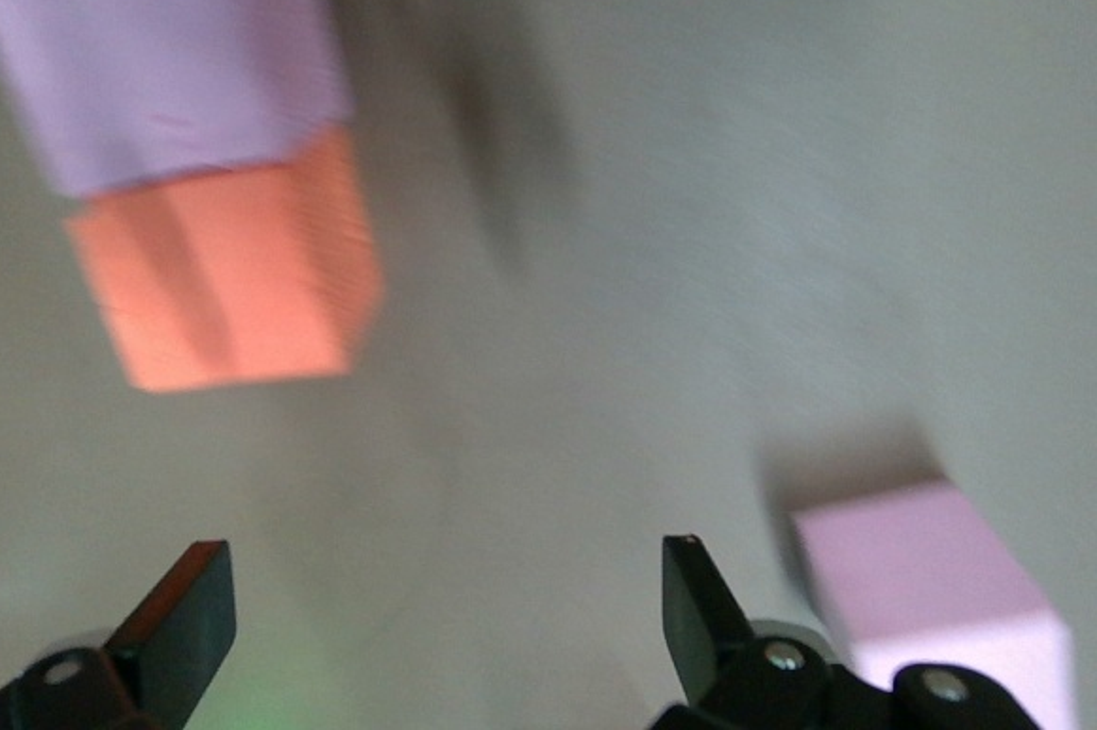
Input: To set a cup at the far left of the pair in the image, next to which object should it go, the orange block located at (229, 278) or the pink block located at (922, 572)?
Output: the orange block
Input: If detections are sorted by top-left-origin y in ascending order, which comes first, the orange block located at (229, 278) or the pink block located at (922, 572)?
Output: the orange block
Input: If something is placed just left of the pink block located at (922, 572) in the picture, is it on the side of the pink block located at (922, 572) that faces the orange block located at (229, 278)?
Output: yes
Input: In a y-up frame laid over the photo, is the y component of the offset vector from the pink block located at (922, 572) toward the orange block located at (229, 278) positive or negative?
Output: positive
